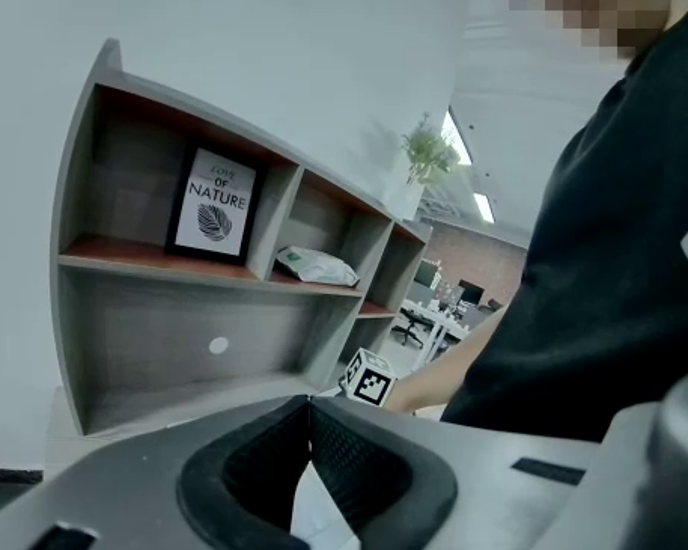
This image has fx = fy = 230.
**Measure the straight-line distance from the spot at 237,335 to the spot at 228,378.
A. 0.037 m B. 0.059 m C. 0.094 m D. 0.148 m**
D. 0.148 m

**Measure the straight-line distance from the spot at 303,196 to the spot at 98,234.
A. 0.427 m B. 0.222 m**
A. 0.427 m

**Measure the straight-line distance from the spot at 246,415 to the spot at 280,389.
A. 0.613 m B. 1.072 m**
A. 0.613 m

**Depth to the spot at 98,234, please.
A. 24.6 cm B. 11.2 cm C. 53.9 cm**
A. 24.6 cm

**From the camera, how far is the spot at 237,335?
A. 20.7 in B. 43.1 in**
A. 20.7 in

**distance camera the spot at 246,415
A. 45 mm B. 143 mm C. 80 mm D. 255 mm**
C. 80 mm

